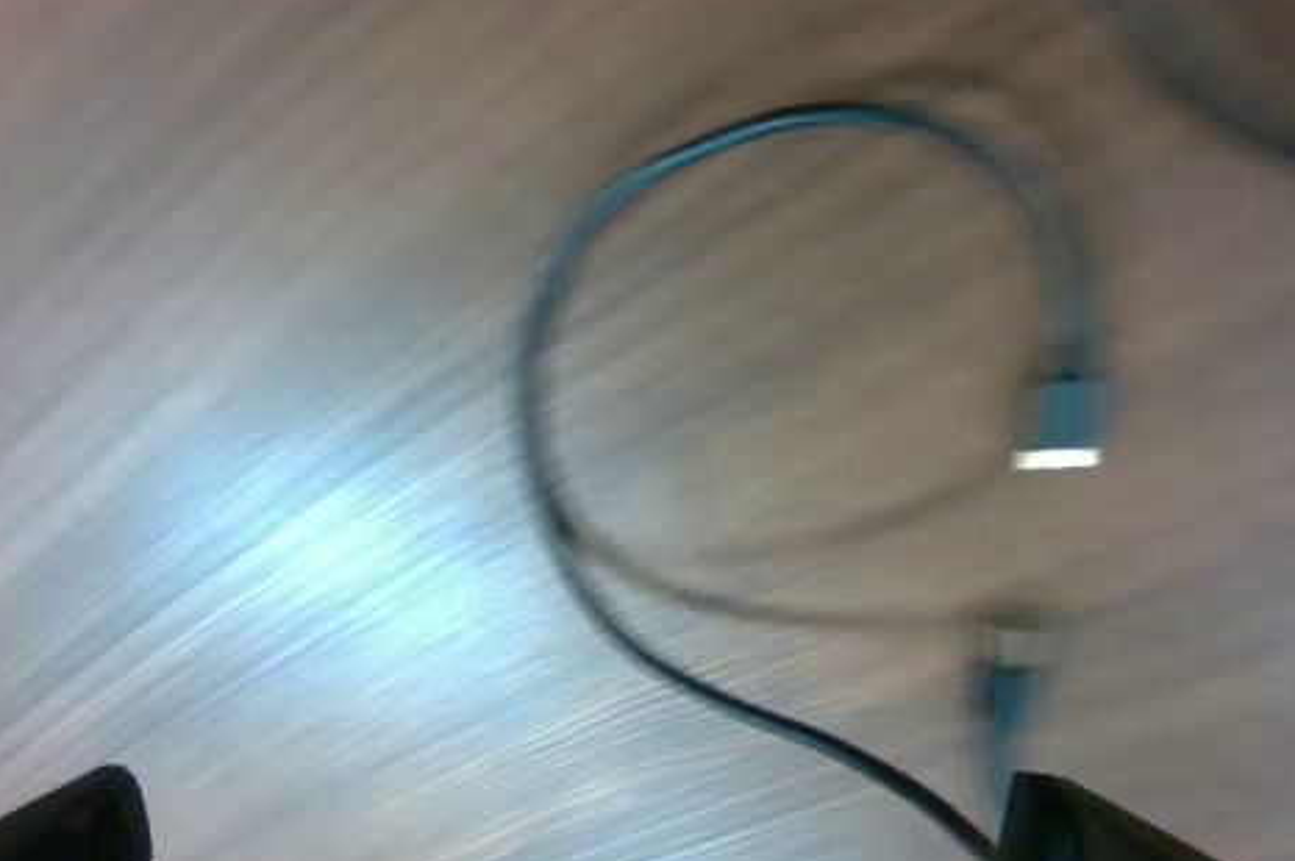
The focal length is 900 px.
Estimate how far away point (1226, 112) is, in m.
0.215
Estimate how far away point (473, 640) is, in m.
0.323
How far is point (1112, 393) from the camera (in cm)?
23.8
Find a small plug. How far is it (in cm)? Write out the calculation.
Position in the image: (1068, 401)
Edges: (1060, 373), (1060, 467)
Apparent size = 467 - 373 = 94 px
True size ≈ 2.6 cm
Distance = focal length * true size / apparent size = 900 * 2.6 / 94 = 24.9 cm
